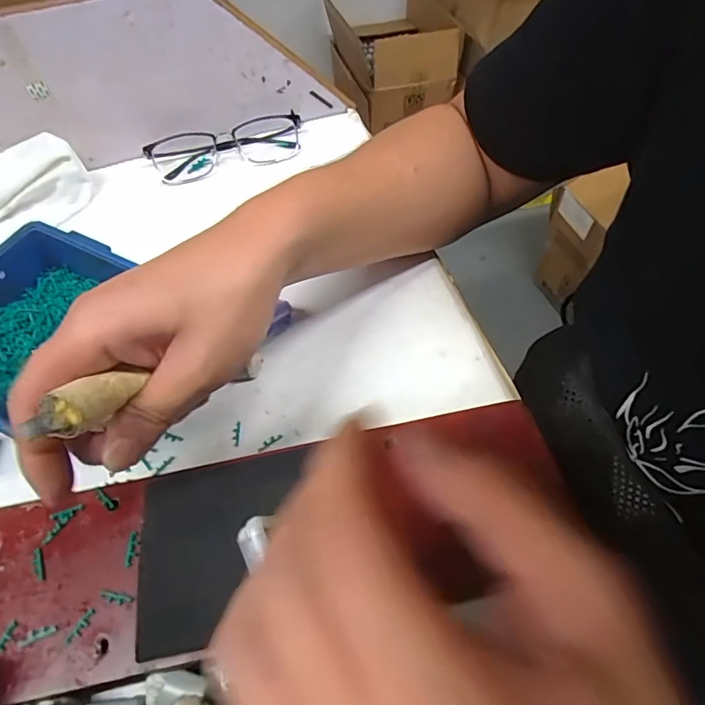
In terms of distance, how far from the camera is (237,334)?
0.204 meters

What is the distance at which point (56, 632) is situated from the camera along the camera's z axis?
0.689 feet

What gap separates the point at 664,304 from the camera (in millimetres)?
376

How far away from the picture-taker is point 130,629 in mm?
211

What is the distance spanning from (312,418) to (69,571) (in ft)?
0.458

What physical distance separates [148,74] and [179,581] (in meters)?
0.388

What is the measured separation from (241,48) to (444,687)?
44.7 cm

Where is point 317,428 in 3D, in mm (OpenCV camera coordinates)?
(-21, 44, 286)

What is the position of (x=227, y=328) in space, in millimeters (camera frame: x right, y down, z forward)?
(-53, -10, 201)

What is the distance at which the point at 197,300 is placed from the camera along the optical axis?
0.647ft

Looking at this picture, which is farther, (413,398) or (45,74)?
(45,74)

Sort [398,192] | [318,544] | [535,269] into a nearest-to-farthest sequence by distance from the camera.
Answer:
1. [318,544]
2. [398,192]
3. [535,269]

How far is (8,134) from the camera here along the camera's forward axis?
39.5cm

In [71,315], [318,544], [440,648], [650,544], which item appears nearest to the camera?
[440,648]

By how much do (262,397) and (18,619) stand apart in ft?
0.504

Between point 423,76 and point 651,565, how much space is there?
1.479 meters

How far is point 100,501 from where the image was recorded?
0.241 meters

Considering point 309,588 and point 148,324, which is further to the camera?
point 148,324

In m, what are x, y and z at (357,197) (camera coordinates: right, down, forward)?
(0.002, -0.088, 0.270)

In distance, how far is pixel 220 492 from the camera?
0.775 feet

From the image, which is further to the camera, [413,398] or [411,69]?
[411,69]

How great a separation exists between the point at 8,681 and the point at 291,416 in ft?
0.556

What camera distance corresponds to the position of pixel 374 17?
69.94 inches
